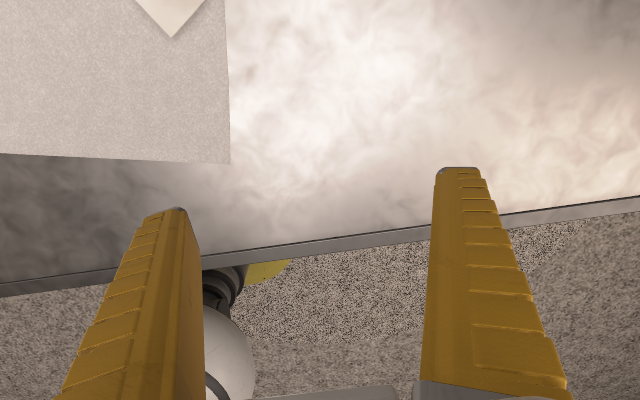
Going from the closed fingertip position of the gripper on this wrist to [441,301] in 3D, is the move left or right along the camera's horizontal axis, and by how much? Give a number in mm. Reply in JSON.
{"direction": "right", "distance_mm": 32}

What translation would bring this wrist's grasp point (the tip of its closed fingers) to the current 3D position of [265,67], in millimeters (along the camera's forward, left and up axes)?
(369, 84, 219)

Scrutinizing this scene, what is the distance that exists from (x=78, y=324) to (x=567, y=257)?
244.9cm

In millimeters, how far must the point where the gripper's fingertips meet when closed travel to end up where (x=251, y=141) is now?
444

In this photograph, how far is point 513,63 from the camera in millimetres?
538

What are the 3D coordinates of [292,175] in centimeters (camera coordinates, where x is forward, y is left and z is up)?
(60.8, 5.0, 4.4)

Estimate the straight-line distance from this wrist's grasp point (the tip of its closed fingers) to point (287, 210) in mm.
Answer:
470

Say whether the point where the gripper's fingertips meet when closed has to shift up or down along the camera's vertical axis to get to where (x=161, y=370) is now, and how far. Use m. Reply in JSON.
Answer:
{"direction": "down", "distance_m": 0.031}

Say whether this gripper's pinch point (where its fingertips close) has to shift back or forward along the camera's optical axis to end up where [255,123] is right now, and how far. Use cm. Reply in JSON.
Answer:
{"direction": "forward", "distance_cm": 40.3}

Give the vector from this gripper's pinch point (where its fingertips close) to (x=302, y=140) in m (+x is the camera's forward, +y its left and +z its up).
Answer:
(0.415, 0.027, 0.110)

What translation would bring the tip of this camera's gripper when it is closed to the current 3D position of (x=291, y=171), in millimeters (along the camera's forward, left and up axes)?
(436, 48, 58)

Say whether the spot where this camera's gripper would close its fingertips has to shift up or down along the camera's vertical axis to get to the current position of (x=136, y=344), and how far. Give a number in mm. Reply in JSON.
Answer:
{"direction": "down", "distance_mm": 28}

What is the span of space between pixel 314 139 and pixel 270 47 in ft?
0.527

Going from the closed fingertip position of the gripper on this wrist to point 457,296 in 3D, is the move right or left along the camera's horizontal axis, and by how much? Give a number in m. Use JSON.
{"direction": "right", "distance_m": 0.035}

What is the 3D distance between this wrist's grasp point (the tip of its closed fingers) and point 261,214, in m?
0.481

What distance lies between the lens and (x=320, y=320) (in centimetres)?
172.9

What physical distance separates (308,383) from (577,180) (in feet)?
5.782

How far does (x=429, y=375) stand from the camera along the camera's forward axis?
0.205 ft

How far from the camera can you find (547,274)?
5.345 feet

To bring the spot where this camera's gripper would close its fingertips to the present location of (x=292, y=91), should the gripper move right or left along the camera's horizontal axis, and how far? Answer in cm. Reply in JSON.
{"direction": "left", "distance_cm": 4.1}
